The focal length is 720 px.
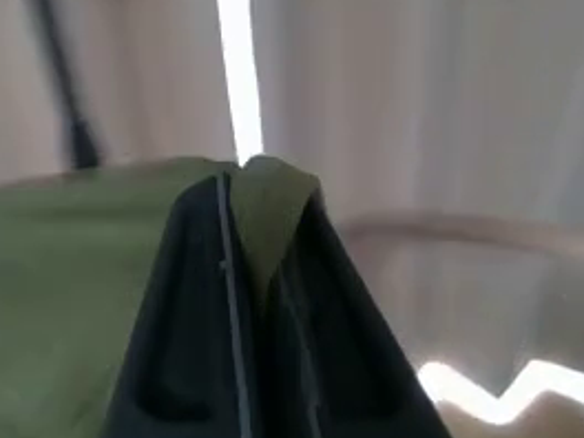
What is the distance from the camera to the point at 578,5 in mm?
795

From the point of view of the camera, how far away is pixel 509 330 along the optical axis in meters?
1.175

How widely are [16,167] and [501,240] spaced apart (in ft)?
2.203

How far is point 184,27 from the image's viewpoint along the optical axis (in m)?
0.785

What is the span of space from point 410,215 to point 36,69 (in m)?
0.527

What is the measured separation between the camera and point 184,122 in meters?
0.878

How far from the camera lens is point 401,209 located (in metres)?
0.997

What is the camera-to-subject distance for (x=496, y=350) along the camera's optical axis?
121.1 centimetres

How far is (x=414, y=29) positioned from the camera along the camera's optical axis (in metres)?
0.806

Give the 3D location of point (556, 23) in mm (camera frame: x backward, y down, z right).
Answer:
(-809, -208, 275)

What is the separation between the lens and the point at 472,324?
1.171 meters

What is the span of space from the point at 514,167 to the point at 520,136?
49mm

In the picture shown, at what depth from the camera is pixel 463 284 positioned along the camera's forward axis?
1.107 meters

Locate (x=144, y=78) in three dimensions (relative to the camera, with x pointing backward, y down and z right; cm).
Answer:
(-82.8, -16.6, -17.6)

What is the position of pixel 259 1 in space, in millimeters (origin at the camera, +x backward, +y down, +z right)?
(-768, -232, -38)

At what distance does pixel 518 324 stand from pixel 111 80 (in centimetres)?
73.5
